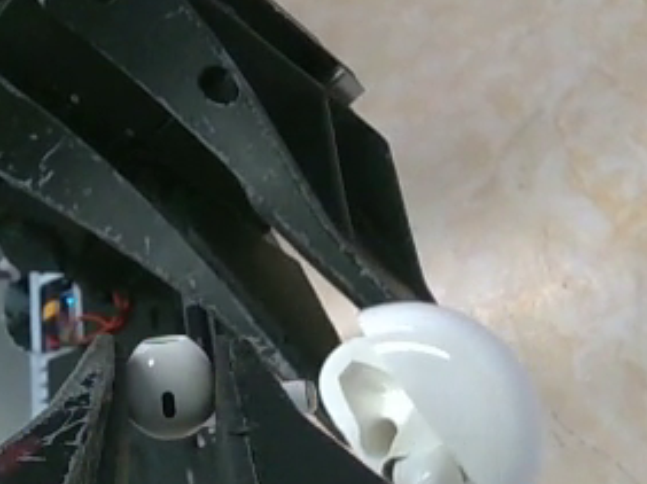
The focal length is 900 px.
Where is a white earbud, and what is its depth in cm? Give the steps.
Location: (168, 372)
Edge pixels: (168, 338), (168, 439)
Apparent span = 439 - 338 = 101 px
Actual span ≈ 1.6 cm
Distance from the camera = focal length · actual span / apparent span = 900 · 1.6 / 101 = 14.3 cm
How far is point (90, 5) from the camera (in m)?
0.19
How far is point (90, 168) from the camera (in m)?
0.20
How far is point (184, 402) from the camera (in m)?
0.14
